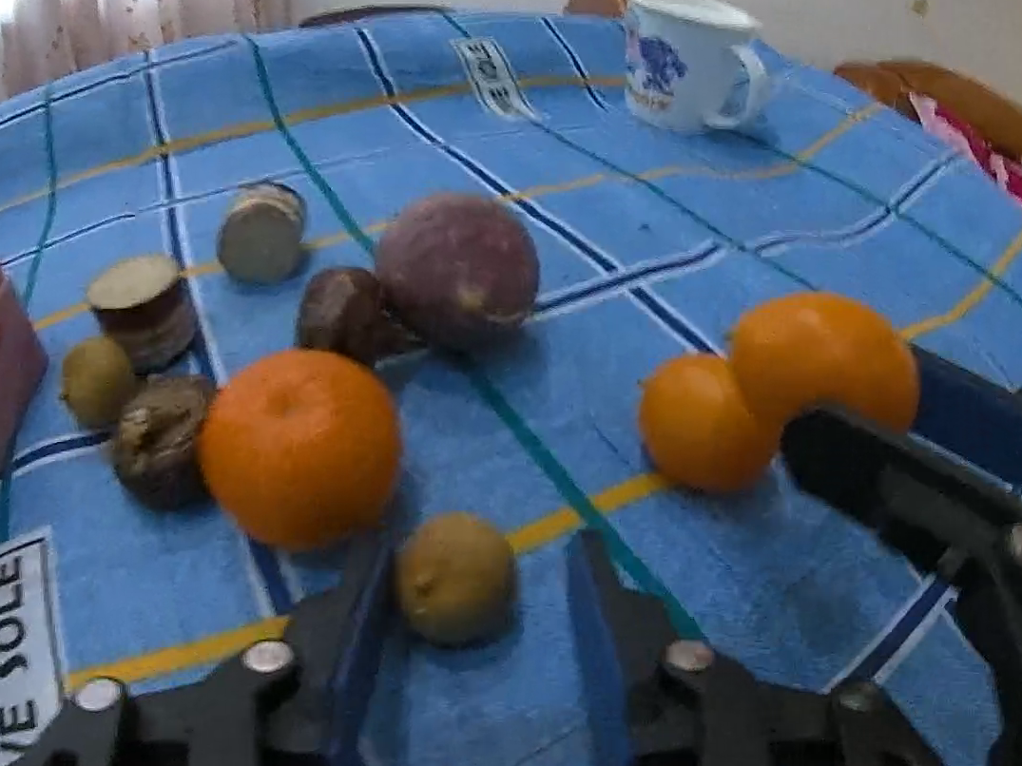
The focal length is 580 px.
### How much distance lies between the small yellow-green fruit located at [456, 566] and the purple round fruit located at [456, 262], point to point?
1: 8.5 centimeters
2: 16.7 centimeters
1: 8.5 centimeters

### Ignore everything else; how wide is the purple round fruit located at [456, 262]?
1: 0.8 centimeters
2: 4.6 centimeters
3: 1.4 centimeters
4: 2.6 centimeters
2: 4.6 centimeters

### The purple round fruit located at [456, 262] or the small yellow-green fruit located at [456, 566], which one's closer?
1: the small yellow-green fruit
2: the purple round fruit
1: the small yellow-green fruit

